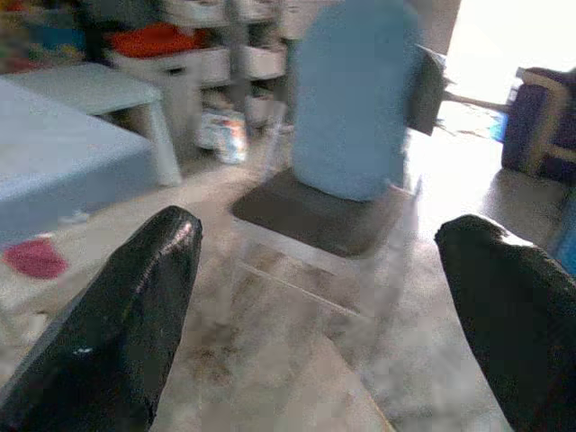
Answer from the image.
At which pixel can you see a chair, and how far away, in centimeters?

(306, 214), 86.4cm

